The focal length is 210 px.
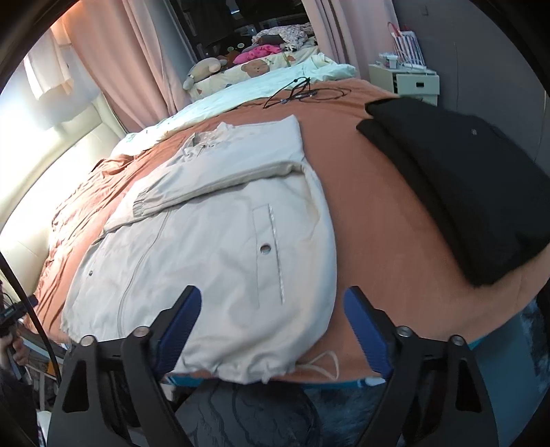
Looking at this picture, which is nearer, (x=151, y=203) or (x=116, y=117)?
(x=151, y=203)

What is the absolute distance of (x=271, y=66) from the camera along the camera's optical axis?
115.5cm

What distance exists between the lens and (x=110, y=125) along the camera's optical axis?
117.7 cm

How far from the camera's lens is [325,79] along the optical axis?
2.801ft

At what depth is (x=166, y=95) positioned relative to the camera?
3.664ft

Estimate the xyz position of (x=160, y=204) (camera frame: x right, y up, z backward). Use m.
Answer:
(-0.248, 0.067, -0.421)

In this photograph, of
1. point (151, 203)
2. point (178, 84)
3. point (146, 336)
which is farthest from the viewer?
point (178, 84)

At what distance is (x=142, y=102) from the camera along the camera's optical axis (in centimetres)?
114.0

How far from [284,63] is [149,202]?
135.8cm

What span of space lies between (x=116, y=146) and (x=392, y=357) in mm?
1864

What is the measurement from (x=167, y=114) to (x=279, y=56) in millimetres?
896

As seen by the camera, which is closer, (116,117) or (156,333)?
(156,333)

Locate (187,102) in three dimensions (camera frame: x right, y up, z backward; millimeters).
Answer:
(-615, 938, -1228)

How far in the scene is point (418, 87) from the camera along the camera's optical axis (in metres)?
0.85

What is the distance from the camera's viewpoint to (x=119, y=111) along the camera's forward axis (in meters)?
1.15

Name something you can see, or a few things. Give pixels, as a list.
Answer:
- pale blue quilt (240, 92)
- rust-orange sheet (371, 192)
- thin black cable (299, 92)
- jacket (213, 248)
- folded black garment (463, 192)

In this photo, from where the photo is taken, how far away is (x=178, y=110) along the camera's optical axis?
1.22 m
